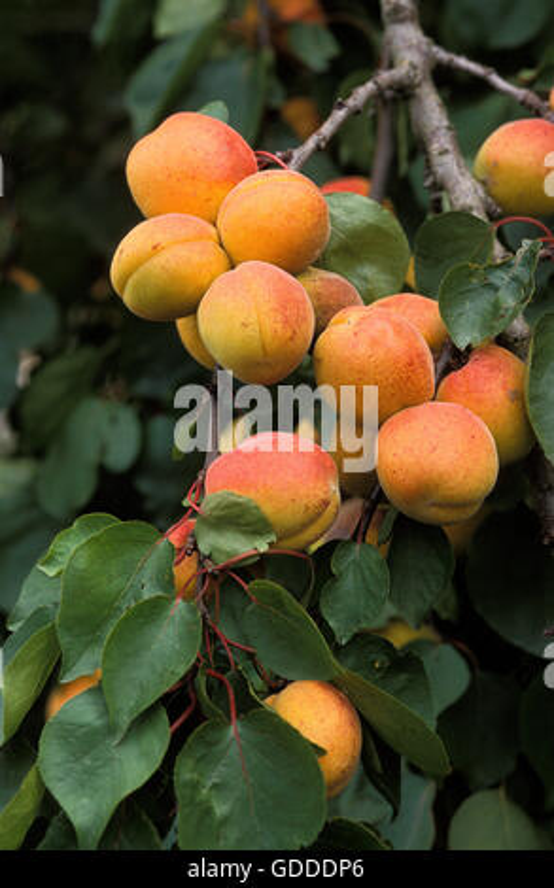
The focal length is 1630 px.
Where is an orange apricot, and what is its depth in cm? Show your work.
Pixel: (188, 165)
Opposite edges: (129, 186), (248, 146)
Span in pixels = sqrt((248 - 129)^2 + (186 - 146)^2) = 126 px
Real span: about 5.1 cm
Depth = focal length * real span / span in pixels = 1630 * 5.1 / 126 = 66.0 cm
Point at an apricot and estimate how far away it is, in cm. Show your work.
Pixel: (282, 484)
Opposite edges: (229, 452), (335, 516)
Span in pixels = sqrt((335 - 229)^2 + (516 - 452)^2) = 124 px
Real span: about 4.7 cm
Depth = focal length * real span / span in pixels = 1630 * 4.7 / 124 = 61.8 cm
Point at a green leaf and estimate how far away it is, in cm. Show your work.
Pixel: (97, 760)
Opposite edges: (69, 817), (154, 707)
Span in pixels = sqrt((154 - 69)^2 + (817 - 707)^2) = 139 px
Real span: about 5.0 cm
Depth = focal length * real span / span in pixels = 1630 * 5.0 / 139 = 58.6 cm
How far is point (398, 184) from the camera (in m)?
0.978
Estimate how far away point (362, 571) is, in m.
0.642
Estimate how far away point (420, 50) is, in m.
0.813
